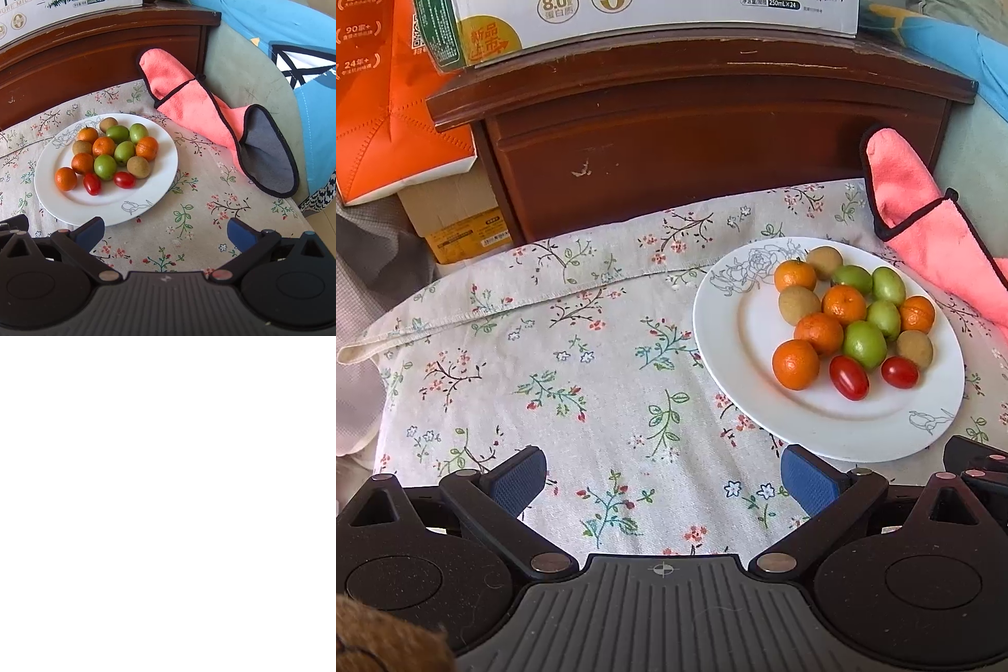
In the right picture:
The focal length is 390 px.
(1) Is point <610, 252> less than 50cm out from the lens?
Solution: Yes
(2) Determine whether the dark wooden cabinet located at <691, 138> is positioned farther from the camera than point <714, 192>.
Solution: No
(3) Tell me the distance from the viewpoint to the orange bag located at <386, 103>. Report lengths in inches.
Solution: About 9.9in
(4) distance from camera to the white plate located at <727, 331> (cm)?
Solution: About 25.1cm
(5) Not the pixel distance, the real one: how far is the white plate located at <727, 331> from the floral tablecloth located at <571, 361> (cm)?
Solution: About 10.6cm
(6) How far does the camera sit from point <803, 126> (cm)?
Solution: About 28.1cm
